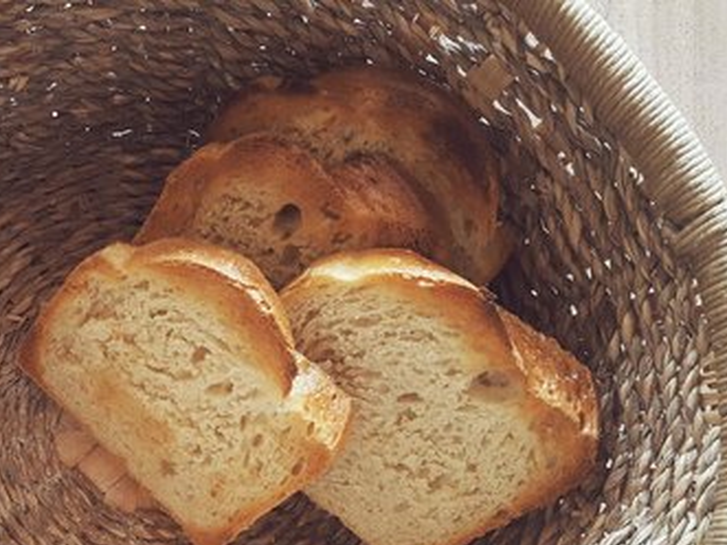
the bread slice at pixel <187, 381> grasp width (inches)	4.1
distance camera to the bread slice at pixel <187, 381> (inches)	27.0
